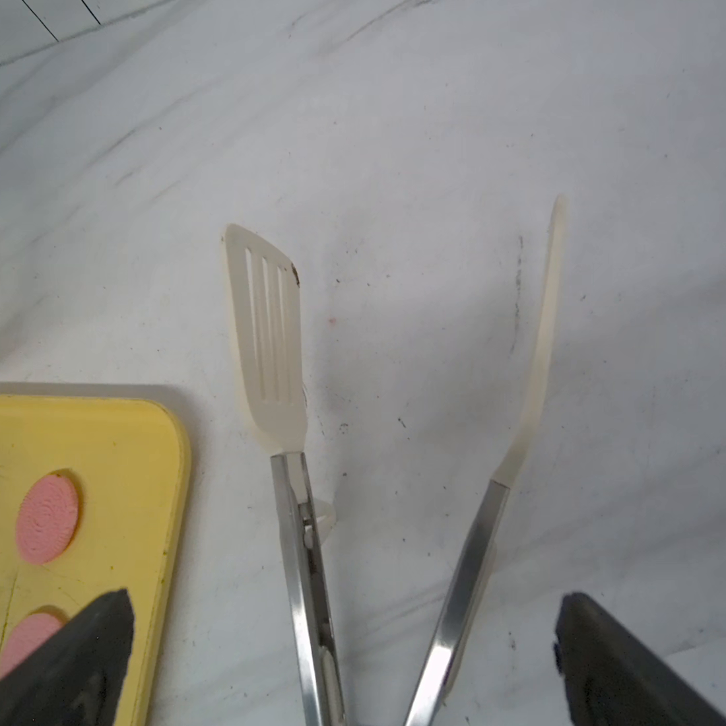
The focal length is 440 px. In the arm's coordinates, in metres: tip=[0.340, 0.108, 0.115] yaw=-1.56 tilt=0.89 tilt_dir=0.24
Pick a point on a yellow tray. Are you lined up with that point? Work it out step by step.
Yellow tray: pixel (152, 433)
Where the gripper would land if it went straight down: (410, 591)
Error right in the image ≈ -0.134 m
Error up in the image ≈ 0.069 m
Image right, in the arm's axes = (cos(yaw), sin(yaw)) = (cos(-1.56), sin(-1.56)) = (0.011, -1.000)
Image up, in the arm's axes = (-sin(yaw), cos(yaw)) = (1.000, 0.011)
Move = error right × image right + error up × image up = -0.134 × (0.011, -1.000) + 0.069 × (1.000, 0.011) = (0.068, 0.135) m
Target = tip + move = (0.340, 0.108) + (0.068, 0.135) = (0.408, 0.243) m
Distance to move = √(0.068² + 0.135²) = 0.151 m
Lined up (within 0.02 m)? 0.151 ≥ 0.02, so no
